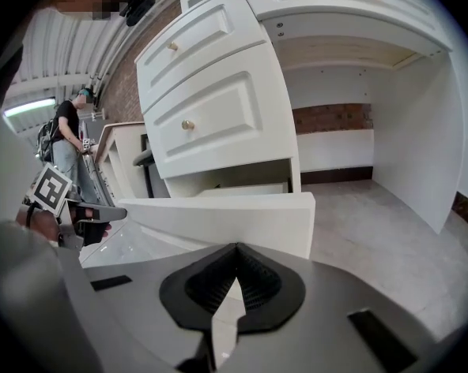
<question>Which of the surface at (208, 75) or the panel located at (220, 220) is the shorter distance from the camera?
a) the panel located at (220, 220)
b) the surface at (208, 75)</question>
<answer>a) the panel located at (220, 220)</answer>
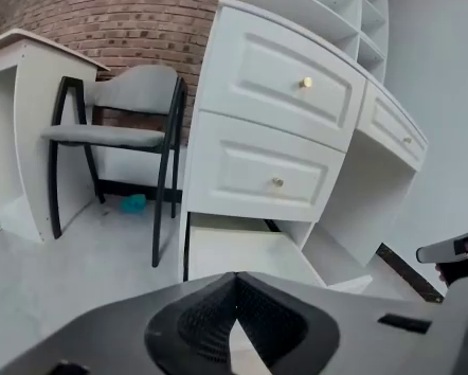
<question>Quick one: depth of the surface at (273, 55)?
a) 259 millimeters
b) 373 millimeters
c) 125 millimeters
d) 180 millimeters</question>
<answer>a) 259 millimeters</answer>
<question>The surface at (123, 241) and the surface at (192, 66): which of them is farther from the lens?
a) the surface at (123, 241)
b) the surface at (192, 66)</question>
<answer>b) the surface at (192, 66)</answer>
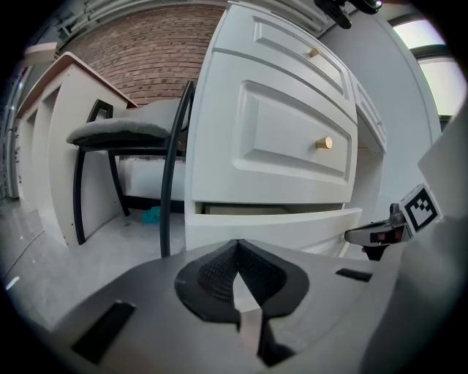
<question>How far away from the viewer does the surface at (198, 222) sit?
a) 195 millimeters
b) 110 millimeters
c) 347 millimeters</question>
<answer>b) 110 millimeters</answer>
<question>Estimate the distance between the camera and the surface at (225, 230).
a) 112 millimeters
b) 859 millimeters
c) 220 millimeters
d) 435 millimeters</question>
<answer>a) 112 millimeters</answer>
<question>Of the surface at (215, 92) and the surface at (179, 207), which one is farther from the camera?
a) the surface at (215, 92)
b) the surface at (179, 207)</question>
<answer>b) the surface at (179, 207)</answer>
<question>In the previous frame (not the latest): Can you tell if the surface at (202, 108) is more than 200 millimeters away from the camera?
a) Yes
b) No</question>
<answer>a) Yes</answer>
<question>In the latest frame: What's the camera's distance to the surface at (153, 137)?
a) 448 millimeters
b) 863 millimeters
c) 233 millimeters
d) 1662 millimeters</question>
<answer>c) 233 millimeters</answer>
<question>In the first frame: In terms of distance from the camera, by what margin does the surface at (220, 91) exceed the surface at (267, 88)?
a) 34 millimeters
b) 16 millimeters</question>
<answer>a) 34 millimeters</answer>
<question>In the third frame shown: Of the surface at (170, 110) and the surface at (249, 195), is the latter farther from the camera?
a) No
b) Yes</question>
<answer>a) No</answer>
